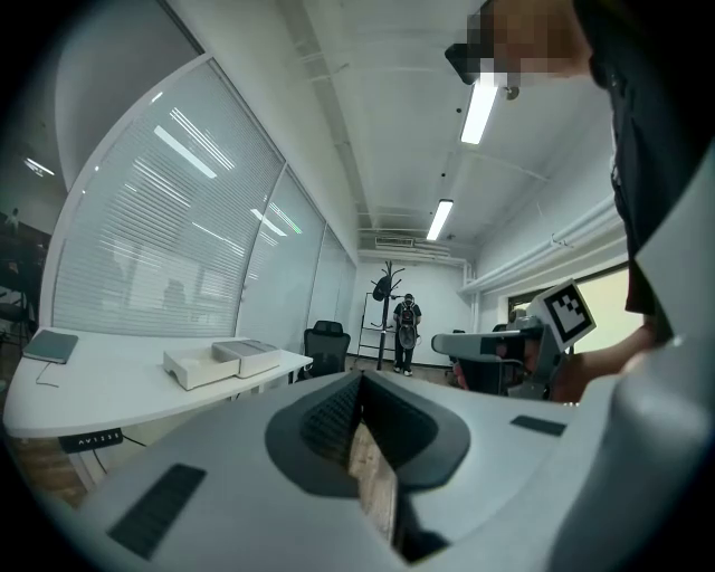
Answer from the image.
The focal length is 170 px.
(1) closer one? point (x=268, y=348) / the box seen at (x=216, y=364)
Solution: The box seen at (x=216, y=364)
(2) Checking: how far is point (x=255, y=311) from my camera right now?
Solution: 1.210 m
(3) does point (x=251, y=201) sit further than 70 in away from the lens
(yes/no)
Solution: No
